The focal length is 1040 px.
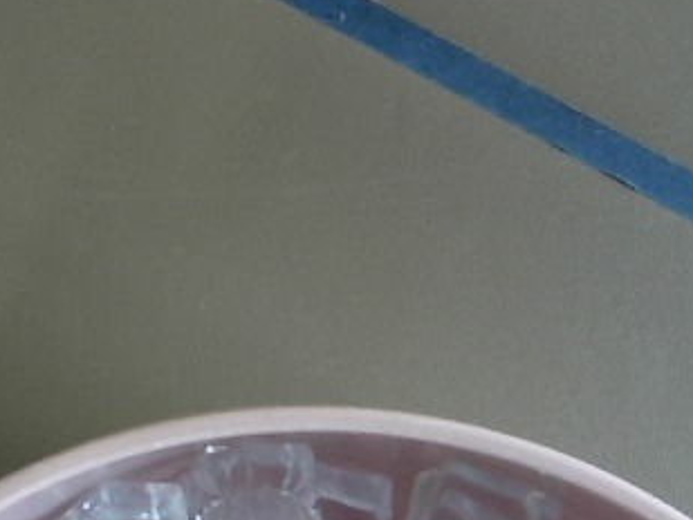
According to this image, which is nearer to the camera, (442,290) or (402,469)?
(402,469)

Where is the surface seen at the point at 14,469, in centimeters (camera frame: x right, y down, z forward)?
(-8.1, 5.1, 24.5)

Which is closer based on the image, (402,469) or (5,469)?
(402,469)

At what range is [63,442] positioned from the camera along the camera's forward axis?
0.246 meters

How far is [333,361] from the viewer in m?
0.252

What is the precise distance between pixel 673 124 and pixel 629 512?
5.01 inches

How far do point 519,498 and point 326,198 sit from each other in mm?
93

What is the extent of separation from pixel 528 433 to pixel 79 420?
108 mm

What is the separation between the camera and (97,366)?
0.247 m

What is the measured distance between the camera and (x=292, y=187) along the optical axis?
0.824 feet

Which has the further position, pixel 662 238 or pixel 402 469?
pixel 662 238

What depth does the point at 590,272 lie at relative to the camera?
0.844 ft

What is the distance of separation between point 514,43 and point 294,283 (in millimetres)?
77

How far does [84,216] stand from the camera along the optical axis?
24.7 centimetres

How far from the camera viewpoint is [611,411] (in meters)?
0.257

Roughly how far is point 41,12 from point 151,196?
0.170 feet

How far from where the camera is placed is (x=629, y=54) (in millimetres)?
259

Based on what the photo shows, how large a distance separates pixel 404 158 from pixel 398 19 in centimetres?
3.3

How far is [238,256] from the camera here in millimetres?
250

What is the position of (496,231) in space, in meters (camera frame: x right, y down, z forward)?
(0.035, -0.007, 0.255)

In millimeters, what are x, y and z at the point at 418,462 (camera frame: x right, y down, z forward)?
(12, 36, 185)
